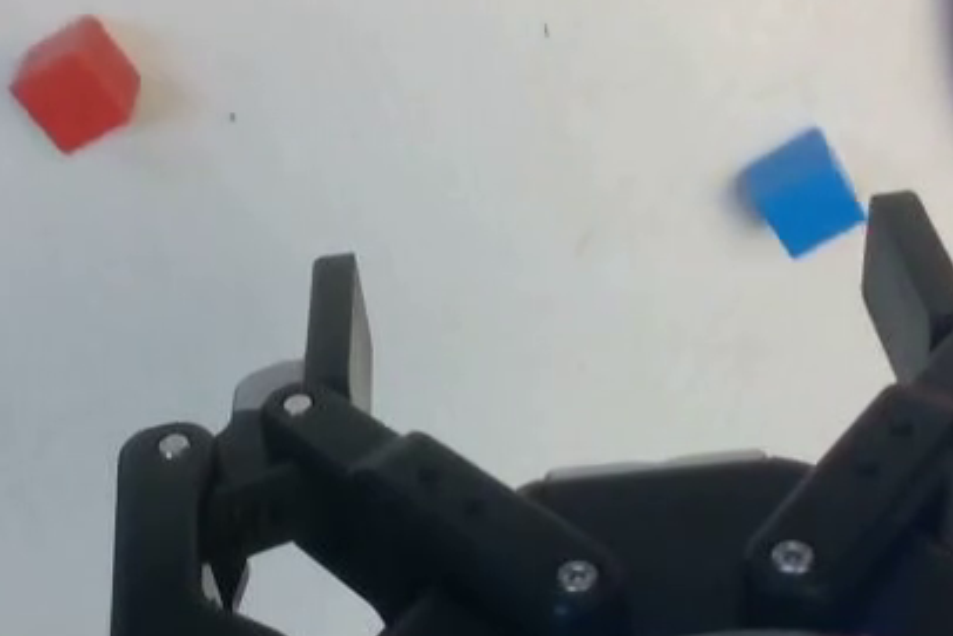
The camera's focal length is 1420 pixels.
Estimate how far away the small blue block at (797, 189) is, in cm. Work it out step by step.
Physical size: about 3.7 cm
Opposite edges: (776, 150), (825, 238)
Apparent size = sqrt((825 - 776)^2 + (238 - 150)^2) = 101 px
Distance from the camera = focal length * physical size / apparent size = 1420 * 3.7 / 101 = 52.0 cm
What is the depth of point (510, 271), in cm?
54.9
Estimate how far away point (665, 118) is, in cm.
50.8
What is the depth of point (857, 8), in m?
0.480
